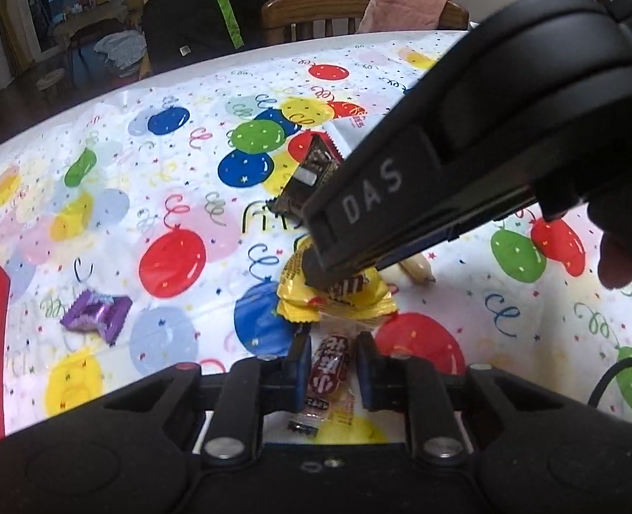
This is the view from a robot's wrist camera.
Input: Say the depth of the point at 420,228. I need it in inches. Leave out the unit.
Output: 3.1
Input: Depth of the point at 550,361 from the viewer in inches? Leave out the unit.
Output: 6.2
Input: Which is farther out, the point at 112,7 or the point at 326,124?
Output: point at 112,7
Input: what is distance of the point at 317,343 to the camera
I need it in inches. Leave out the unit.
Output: 6.5
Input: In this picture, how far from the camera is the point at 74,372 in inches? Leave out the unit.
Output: 6.3
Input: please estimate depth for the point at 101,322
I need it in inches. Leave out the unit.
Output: 6.8
